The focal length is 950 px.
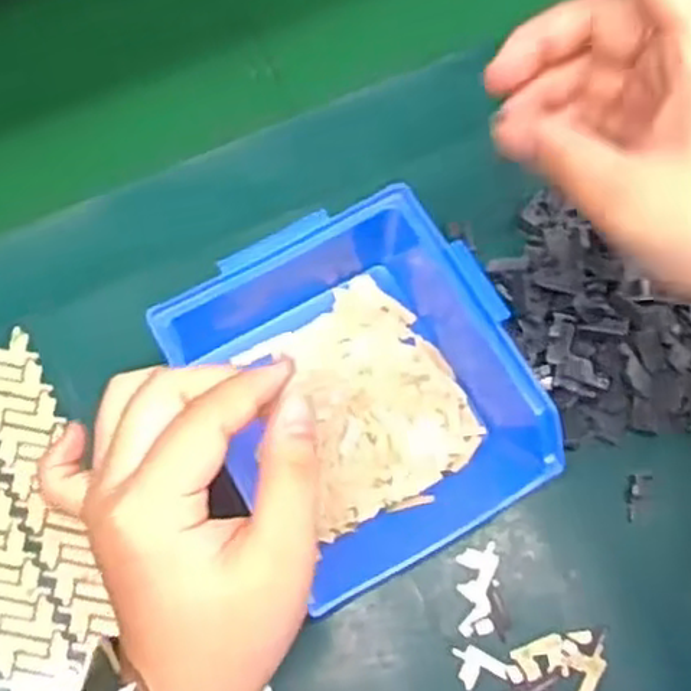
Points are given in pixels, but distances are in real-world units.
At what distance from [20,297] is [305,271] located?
5.12 inches

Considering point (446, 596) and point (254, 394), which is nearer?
point (254, 394)

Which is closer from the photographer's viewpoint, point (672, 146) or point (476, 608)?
point (672, 146)

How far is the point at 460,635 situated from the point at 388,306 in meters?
0.151

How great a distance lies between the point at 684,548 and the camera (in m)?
0.416

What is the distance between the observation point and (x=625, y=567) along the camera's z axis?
0.413 meters

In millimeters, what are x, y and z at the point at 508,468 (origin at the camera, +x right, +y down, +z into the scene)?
(69, 52, 402)

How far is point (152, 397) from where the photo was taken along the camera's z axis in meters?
0.317

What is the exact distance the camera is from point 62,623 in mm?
395

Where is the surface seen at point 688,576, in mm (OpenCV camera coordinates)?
(150, 101, 412)

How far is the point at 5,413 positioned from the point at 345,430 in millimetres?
152

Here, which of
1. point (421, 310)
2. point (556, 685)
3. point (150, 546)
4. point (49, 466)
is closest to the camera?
point (150, 546)

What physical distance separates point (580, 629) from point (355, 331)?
0.164m

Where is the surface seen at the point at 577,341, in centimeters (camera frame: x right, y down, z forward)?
(10.5, -0.2, 43.3)

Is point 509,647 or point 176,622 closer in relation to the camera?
point 176,622

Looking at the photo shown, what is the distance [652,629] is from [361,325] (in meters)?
0.184

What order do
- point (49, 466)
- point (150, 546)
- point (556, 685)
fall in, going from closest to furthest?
1. point (150, 546)
2. point (49, 466)
3. point (556, 685)

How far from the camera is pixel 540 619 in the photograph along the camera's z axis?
406 mm

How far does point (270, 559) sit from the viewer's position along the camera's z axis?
0.299 meters

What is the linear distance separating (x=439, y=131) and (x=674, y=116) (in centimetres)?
16.8

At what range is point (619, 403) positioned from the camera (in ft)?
1.413

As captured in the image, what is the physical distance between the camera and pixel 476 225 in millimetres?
454

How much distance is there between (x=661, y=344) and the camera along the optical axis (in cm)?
41.9
